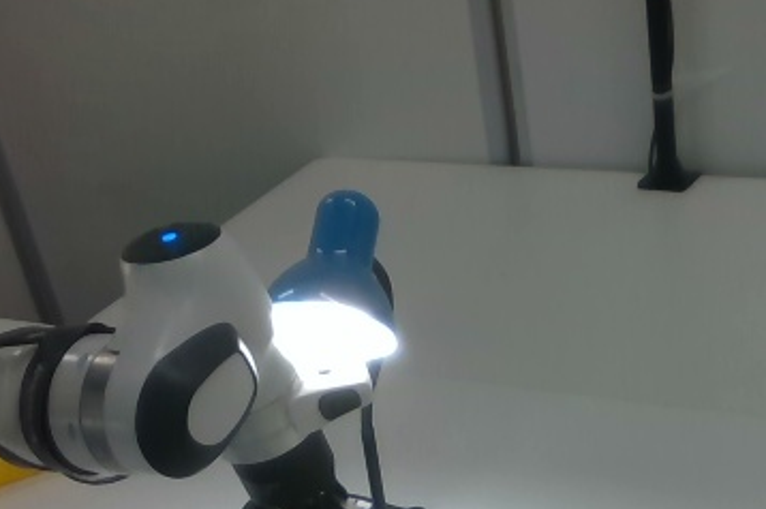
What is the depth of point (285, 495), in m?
1.00
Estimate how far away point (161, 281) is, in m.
0.86
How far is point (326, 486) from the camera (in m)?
1.02
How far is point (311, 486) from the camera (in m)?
1.01
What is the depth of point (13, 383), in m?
0.87
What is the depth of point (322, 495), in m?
1.02
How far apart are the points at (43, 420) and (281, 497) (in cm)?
20.1
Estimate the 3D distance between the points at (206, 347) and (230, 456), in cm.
13.1
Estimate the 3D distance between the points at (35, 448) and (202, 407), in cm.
12.5
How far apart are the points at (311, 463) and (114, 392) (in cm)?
19.9
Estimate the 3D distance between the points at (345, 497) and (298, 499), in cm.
4.5
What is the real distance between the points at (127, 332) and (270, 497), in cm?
19.9
